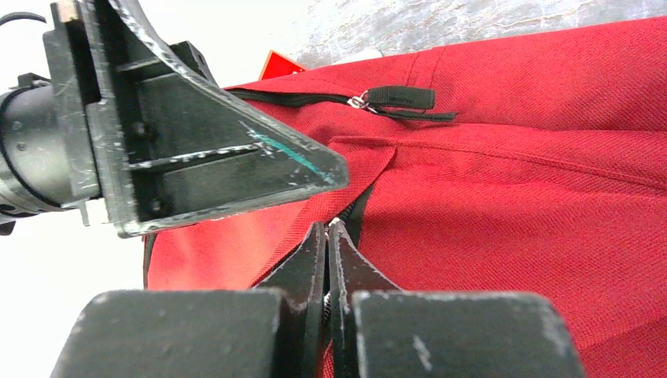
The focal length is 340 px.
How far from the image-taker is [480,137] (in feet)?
0.55

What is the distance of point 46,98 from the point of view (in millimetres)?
139

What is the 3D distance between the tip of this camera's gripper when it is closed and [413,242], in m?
0.04

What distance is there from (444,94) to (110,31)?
16.6 cm

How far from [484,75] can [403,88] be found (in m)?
0.05

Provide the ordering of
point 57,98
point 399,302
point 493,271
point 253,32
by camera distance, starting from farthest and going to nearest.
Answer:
point 253,32 → point 493,271 → point 57,98 → point 399,302

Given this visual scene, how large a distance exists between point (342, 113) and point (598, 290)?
5.71 inches

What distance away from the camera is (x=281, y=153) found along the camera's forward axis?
0.433 ft

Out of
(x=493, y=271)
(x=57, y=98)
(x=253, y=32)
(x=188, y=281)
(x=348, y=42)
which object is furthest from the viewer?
(x=253, y=32)

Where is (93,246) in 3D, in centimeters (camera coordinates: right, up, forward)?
(-53.4, -12.5, 75.7)

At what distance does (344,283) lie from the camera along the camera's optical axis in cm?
8.1

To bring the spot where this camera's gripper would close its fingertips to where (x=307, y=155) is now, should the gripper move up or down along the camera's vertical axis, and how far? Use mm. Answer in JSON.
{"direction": "up", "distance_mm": 30}

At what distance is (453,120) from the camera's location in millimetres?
191

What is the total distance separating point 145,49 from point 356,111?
11.0 cm

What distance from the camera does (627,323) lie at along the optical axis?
122 millimetres

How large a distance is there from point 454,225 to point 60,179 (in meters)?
0.17

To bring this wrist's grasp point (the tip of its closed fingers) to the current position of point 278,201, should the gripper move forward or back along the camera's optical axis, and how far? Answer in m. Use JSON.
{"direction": "back", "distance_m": 0.019}

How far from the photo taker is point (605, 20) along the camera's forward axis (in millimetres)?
195

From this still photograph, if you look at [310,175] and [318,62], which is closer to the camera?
[310,175]

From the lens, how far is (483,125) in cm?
17.6

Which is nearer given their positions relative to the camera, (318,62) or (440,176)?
(440,176)

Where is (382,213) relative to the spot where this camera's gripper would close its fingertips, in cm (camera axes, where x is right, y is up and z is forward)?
(2.7, 0.6, 1.8)

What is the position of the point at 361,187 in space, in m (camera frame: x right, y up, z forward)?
(0.015, 0.002, 0.173)

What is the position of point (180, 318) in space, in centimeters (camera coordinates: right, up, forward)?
(-1.5, -1.2, 3.3)

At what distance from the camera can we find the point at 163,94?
13.3cm

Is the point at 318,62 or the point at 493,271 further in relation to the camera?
the point at 318,62

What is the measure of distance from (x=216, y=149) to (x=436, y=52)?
0.16 metres
